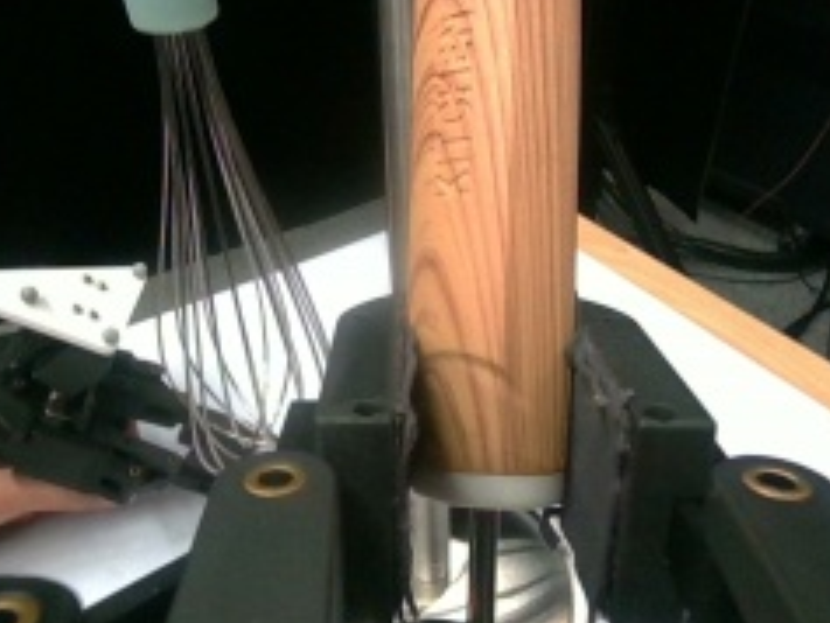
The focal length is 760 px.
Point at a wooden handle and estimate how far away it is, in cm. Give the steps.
Location: (495, 47)
Edge pixels: (412, 193), (577, 198)
Span in pixels = √((577 − 412)² + (198 − 193)²) = 165 px
Physical span ≈ 2.1 cm
Depth = focal length × physical span ÷ span in pixels = 760 × 2.1 ÷ 165 = 9.7 cm
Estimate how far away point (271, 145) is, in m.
1.471
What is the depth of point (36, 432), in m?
0.335
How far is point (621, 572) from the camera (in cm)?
7.8
